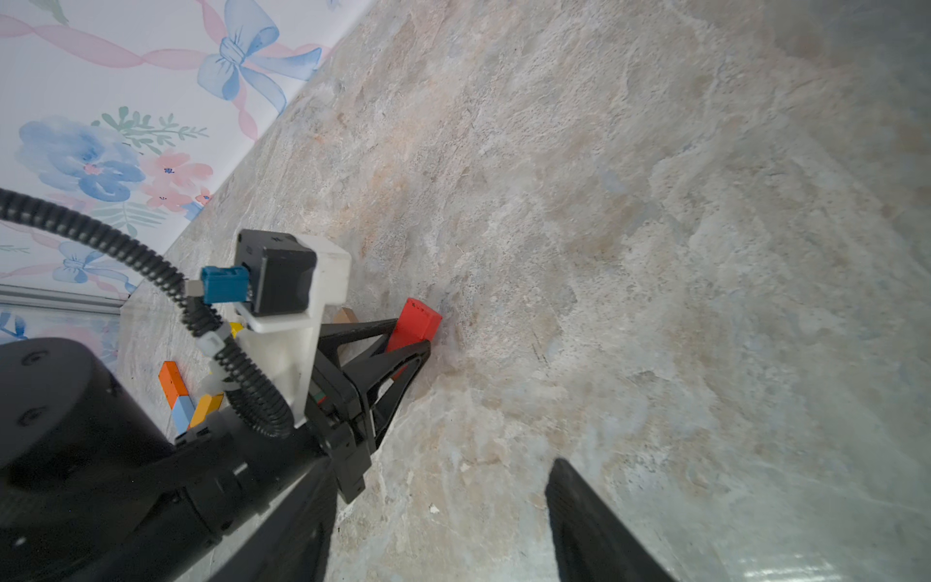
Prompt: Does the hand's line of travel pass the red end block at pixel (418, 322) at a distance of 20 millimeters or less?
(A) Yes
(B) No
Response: B

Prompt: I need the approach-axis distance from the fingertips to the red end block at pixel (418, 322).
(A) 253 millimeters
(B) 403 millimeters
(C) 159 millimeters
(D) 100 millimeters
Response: C

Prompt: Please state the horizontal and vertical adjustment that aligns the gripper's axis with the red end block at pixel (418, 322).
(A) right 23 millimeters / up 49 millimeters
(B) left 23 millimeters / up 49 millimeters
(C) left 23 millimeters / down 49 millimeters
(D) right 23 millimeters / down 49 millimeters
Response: C

